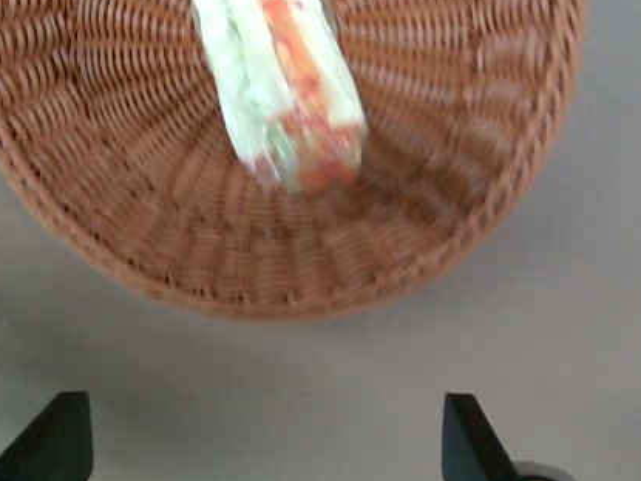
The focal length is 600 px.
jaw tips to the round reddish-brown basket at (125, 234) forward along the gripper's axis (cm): 17
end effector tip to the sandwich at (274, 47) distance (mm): 127
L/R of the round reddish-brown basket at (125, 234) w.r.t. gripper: left
